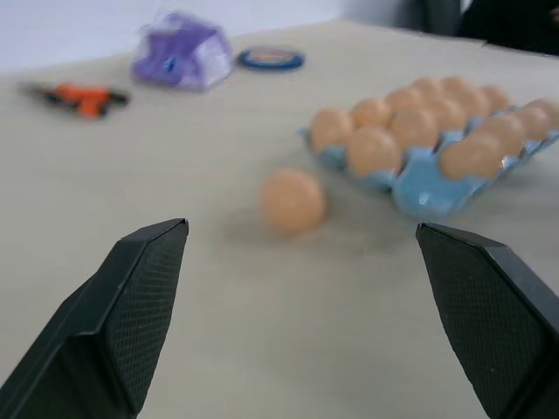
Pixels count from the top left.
<question>camera to the spot at pixel (x=424, y=104) distance pls
(Unit: centimetres) Round it.</question>
<answer>30cm.</answer>
<question>How long would a straight line from the spot at pixel (x=162, y=69) to the spot at pixel (x=135, y=67) be, in centimetres? Round it.</question>
<answer>4cm.</answer>
<question>How far away from the viewer does the spot at pixel (x=121, y=107) sit, in centimetres? Round it.</question>
<answer>40cm.</answer>
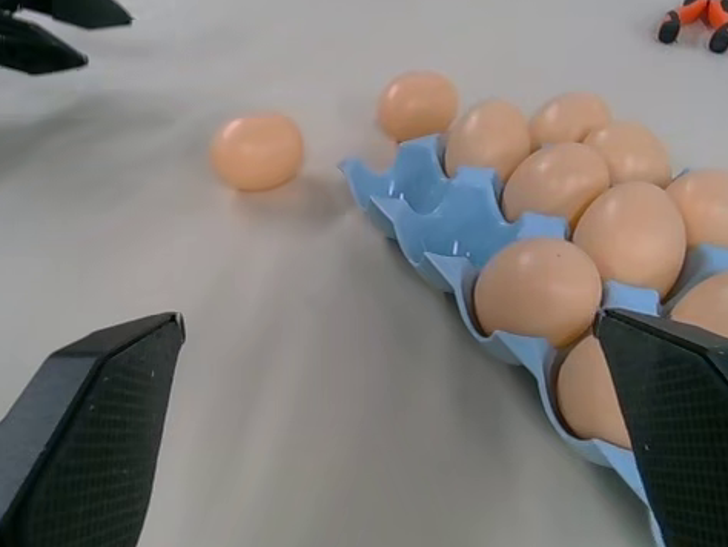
<question>camera to the spot at pixel (x=264, y=357) distance pls
(Unit: centimetres) Round it.</question>
<answer>23cm.</answer>
<question>How long would a straight line from the spot at pixel (x=51, y=208) to the spot at pixel (x=312, y=455) be, in centimetres? Round it.</question>
<answer>20cm.</answer>
<question>How far away from the viewer does the spot at pixel (x=403, y=214) sit, in centimetres? Round it.</question>
<answer>25cm.</answer>
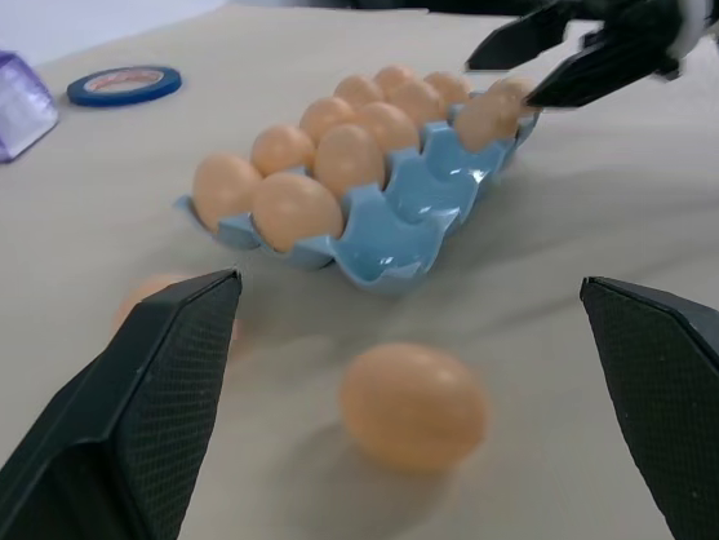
<question>camera to the spot at pixel (x=129, y=538) distance pls
(Unit: centimetres) Round it.</question>
<answer>6cm.</answer>
<question>How long would a straight line from the spot at pixel (x=176, y=314) to the spot at pixel (x=328, y=430) be, in centimetres? Round it.</question>
<answer>11cm.</answer>
<question>How far away from the viewer does the spot at pixel (x=328, y=430) sit, in centimetres? Round it.</question>
<answer>18cm.</answer>
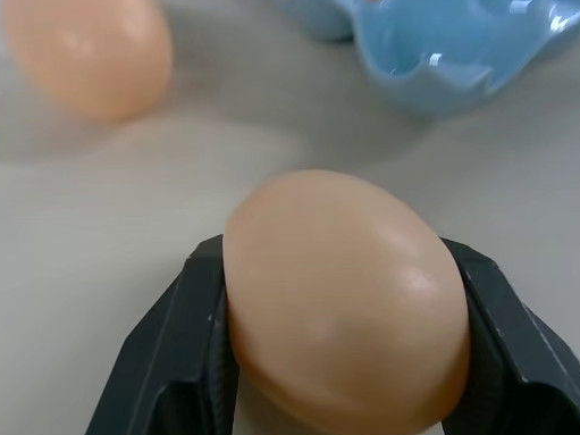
<question>camera to the spot at pixel (x=523, y=317) distance pls
(Unit: centimetres) Round it.</question>
<answer>7cm.</answer>
<question>How long would a straight line from the spot at pixel (x=233, y=432) to the spot at pixel (x=523, y=317) be, in centimetres? Round it.</question>
<answer>5cm.</answer>
<question>How far away from the viewer does the spot at pixel (x=473, y=26) sit, in centimetres? Round it.</question>
<answer>13cm.</answer>
